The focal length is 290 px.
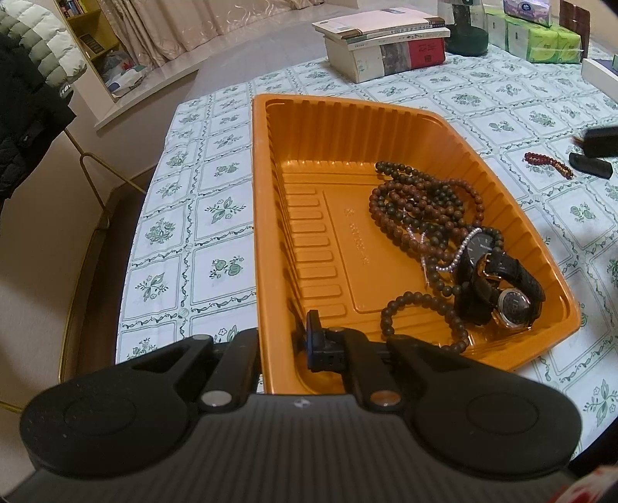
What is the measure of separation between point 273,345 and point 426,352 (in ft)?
0.193

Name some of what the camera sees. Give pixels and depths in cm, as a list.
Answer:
- orange tray (270, 240): 13.8 cm

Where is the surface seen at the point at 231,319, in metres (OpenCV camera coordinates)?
(-0.066, 0.068, 0.255)

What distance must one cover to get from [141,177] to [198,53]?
788 millimetres

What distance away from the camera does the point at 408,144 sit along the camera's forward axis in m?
0.290

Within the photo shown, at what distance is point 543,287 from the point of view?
0.154 metres

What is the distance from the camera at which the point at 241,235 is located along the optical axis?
31.3 cm

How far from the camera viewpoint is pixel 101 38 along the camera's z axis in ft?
4.189

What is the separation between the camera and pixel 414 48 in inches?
17.32

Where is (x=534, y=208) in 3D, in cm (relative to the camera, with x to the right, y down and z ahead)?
(24.5, -3.9, 23.0)

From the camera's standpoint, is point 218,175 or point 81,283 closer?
point 218,175

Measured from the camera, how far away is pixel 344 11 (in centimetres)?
104.8

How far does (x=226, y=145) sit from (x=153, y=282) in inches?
9.97

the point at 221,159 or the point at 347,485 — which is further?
the point at 221,159

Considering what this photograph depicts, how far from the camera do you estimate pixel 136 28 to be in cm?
129.8

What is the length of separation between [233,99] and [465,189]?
0.528m

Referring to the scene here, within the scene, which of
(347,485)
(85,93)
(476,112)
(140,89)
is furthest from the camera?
(140,89)

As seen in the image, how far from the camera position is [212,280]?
287mm
